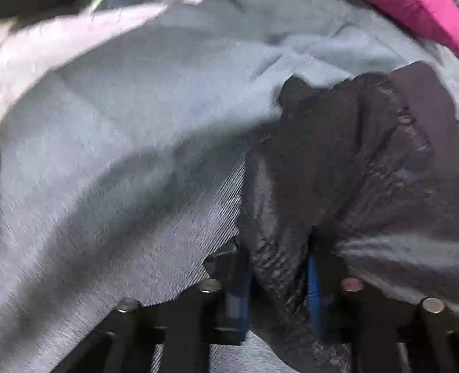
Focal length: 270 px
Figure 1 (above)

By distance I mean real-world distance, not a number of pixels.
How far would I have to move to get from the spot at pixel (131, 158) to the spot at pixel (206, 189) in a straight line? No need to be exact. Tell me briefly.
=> Roughly 0.05m.
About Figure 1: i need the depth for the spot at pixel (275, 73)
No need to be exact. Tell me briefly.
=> About 0.25m from the camera.
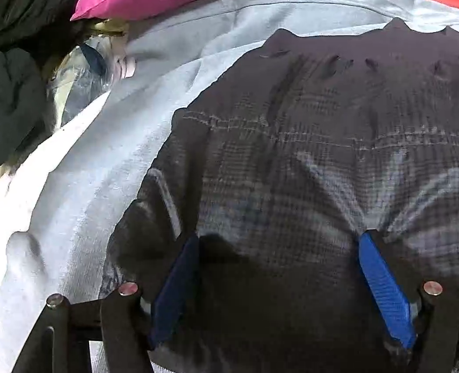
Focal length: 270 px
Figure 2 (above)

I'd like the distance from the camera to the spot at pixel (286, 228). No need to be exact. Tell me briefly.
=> 0.11m from the camera.
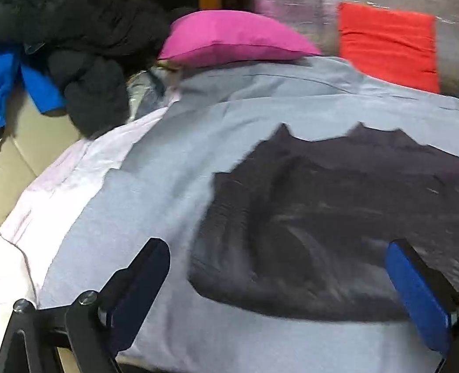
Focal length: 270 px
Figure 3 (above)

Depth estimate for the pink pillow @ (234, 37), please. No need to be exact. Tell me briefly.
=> I'd estimate 0.58m.
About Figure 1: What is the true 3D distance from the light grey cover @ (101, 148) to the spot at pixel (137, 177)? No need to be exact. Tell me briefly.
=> It's about 0.04m.
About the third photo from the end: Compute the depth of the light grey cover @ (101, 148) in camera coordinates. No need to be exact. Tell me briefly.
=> Somewhere near 0.17m.
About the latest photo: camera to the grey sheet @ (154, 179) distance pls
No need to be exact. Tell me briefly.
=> Maybe 0.45m.
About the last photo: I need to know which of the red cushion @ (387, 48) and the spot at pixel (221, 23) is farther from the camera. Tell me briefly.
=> Looks like the red cushion @ (387, 48).
